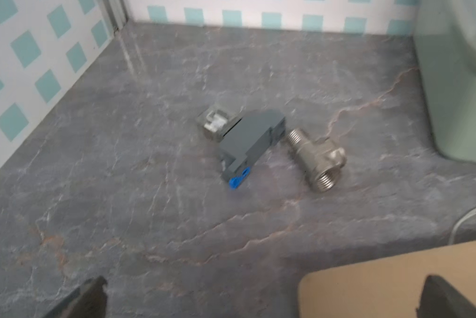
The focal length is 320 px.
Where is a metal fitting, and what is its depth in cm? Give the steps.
Position in the image: (319, 159)
Edges: (300, 165), (335, 144)
Size in pixels = √((335 − 300)² + (165 − 144)²) = 41 px
Physical size ≈ 3.3 cm
Depth = focal length × physical size / size in pixels = 320 × 3.3 / 41 = 25.8 cm
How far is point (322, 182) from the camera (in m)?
0.24
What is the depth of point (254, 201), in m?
0.24
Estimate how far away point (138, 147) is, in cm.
28.7
